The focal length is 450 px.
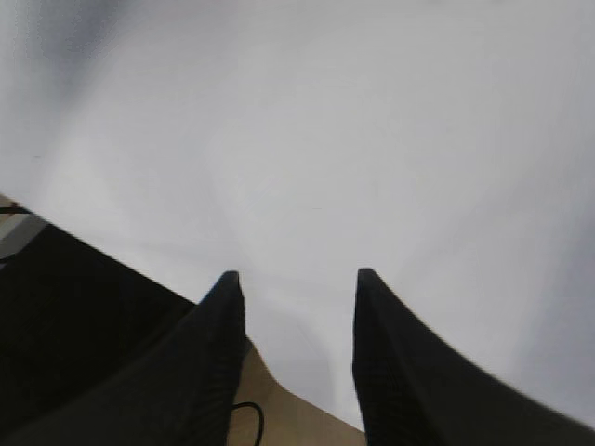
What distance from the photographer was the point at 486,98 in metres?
0.299

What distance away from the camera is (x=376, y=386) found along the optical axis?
0.091 metres

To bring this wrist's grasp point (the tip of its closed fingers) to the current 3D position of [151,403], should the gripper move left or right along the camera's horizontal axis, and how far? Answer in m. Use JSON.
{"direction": "left", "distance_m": 0.020}

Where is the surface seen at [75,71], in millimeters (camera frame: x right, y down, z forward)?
(-150, -91, 309)

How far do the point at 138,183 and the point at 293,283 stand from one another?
0.131m

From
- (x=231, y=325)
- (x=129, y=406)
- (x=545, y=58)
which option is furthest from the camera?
(x=545, y=58)

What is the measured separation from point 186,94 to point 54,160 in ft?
0.348

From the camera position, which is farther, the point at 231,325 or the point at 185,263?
the point at 185,263

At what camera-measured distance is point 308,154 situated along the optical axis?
12.26 inches

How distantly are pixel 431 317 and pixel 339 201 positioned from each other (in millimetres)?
110

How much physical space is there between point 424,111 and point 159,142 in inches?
7.10

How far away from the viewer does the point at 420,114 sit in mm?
303

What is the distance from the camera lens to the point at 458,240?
1.051 feet

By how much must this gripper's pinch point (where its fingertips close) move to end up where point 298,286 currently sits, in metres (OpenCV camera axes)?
(0.001, 0.033, 0.212)

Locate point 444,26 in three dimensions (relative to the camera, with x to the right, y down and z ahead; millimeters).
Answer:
(92, -114, 290)

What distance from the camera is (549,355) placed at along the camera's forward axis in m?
0.336

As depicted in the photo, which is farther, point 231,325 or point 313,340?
point 313,340

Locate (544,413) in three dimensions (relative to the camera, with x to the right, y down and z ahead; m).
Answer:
(0.034, 0.028, 0.063)

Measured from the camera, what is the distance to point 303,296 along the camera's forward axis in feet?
1.096

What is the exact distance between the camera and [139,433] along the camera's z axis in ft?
0.187

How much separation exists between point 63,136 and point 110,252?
0.287ft

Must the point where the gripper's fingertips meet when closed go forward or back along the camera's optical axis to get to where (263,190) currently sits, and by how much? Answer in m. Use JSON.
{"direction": "forward", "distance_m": 0.197}

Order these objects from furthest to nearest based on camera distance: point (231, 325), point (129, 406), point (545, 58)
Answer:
point (545, 58), point (231, 325), point (129, 406)

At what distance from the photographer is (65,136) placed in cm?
31.8

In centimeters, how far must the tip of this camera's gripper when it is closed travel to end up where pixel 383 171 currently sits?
20.5

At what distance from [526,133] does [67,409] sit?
0.309 metres
